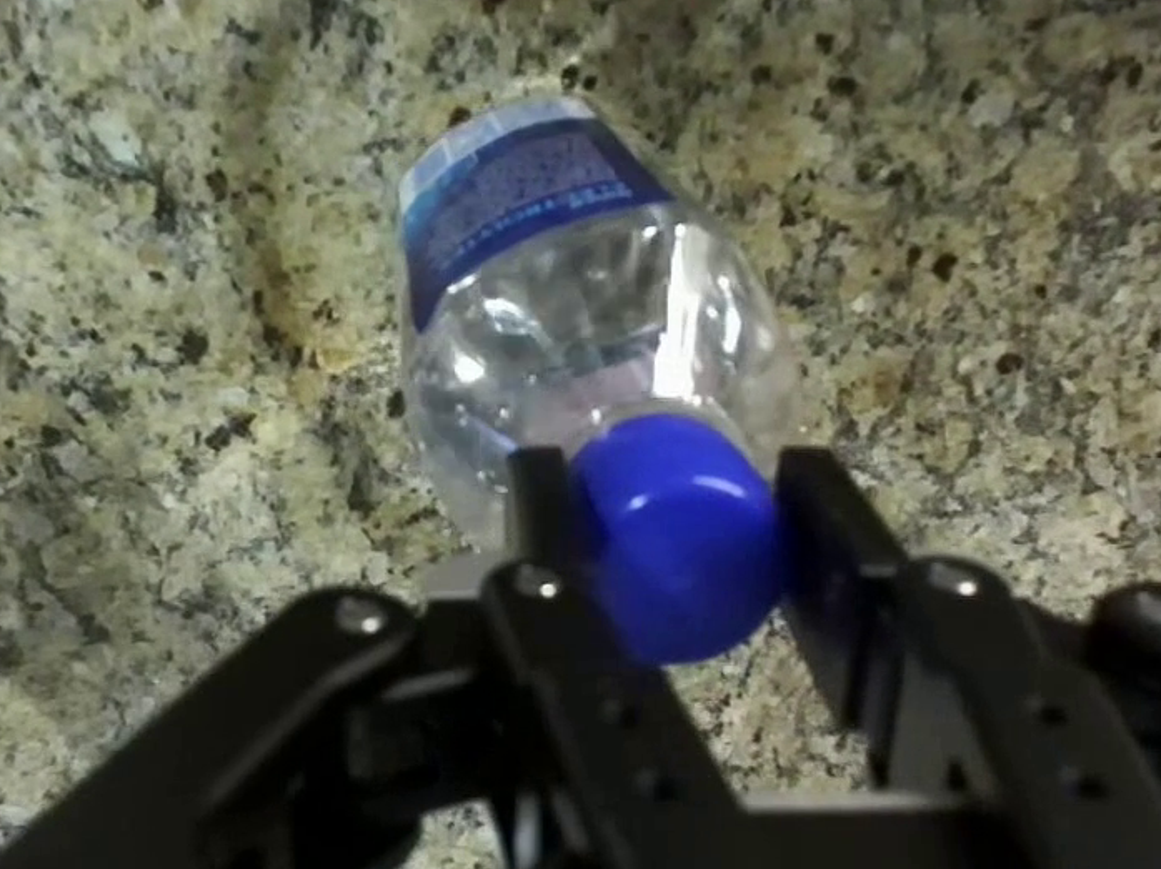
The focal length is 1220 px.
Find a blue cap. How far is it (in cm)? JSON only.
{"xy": [688, 515], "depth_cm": 14.9}
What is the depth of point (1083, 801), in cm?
8.8
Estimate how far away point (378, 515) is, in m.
0.35
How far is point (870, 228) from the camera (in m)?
0.34
